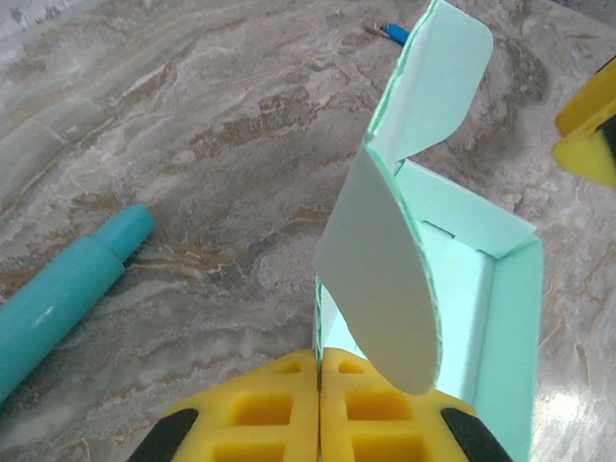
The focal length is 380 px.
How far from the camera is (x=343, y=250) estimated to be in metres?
0.07

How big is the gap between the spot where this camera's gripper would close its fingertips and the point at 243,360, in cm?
13.9

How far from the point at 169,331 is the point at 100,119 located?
18.3cm

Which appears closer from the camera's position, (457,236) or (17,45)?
(457,236)

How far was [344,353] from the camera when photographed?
0.09 metres

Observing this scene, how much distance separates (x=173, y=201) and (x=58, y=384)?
0.13 meters

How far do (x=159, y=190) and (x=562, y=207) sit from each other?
1.054 feet

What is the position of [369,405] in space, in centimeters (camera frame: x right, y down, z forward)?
(1.1, 3.3, 7.1)

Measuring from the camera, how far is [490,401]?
0.21m

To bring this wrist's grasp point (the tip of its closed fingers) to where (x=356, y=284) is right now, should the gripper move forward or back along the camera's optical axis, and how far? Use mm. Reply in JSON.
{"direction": "back", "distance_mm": 22}

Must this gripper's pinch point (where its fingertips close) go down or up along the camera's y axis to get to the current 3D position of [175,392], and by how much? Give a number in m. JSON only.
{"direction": "down", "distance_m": 0.053}

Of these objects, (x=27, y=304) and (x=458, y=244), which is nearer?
(x=27, y=304)

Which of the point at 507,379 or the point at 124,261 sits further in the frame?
the point at 124,261

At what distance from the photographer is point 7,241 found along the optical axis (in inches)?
9.27

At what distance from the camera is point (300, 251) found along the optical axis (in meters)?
0.26

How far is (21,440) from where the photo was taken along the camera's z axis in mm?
186

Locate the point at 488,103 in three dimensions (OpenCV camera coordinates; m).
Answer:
(0.173, -0.126, 0.368)

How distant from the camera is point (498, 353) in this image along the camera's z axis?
0.23 m

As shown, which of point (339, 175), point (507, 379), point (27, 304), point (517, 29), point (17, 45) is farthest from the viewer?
point (517, 29)

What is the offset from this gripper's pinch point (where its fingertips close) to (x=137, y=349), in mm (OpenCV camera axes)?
(-102, 33, 121)

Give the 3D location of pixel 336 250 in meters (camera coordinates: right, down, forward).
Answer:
(0.005, 0.004, 0.074)

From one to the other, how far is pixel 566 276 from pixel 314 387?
28.0 cm

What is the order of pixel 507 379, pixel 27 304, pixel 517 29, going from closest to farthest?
pixel 27 304 → pixel 507 379 → pixel 517 29

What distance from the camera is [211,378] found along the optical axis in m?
0.21

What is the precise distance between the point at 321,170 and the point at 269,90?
9.7 centimetres

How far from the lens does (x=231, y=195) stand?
27.5cm

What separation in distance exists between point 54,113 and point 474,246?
33.6 centimetres
